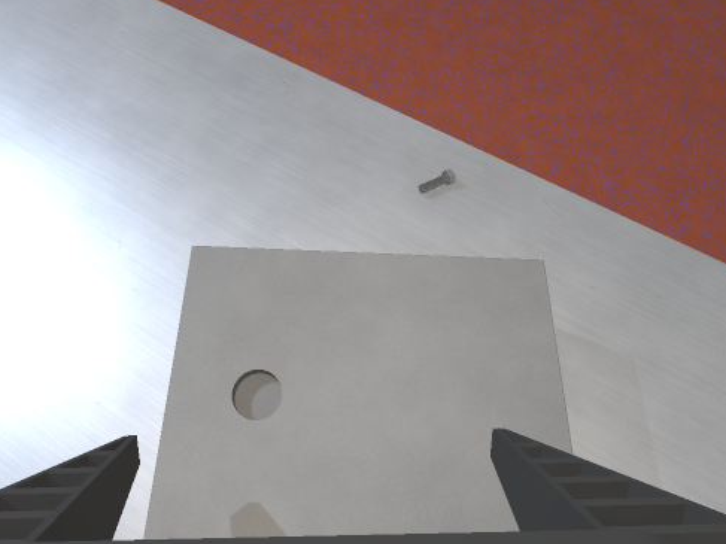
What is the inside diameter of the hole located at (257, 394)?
17 mm

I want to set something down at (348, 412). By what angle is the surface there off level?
0°

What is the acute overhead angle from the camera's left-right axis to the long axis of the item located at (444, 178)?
29°

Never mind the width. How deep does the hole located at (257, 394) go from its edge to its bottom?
7 mm

